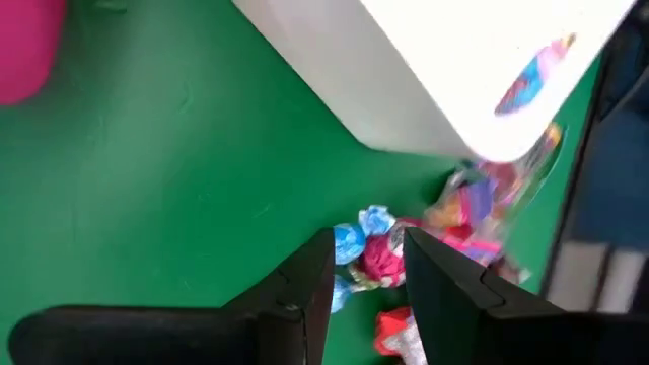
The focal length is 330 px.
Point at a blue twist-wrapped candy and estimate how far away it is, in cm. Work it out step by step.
Location: (348, 232)
Edge pixels: (349, 224), (349, 262)
Apparent size = 262 − 224 = 38 px
True size ≈ 1.9 cm
Distance from the camera = focal length × true size / apparent size = 330 × 1.9 / 38 = 16.5 cm
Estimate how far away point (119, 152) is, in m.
0.14
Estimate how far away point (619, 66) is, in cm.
26.4
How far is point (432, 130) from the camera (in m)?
0.12
